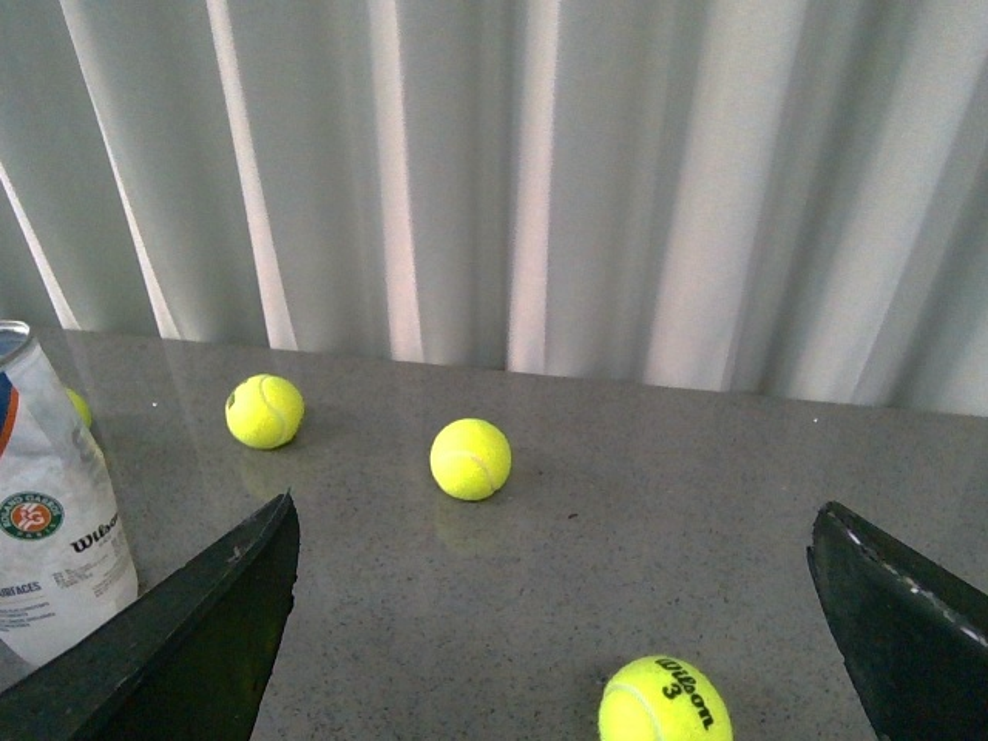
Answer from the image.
Own-frame vertical end effector shift toward the can - down
TCP correction for the ball - right by 0.074 m, then down by 0.213 m
lateral correction for the can - left
approach-axis distance from the fingertips to the ball - 0.102 m
the can depth estimate - 0.312 m
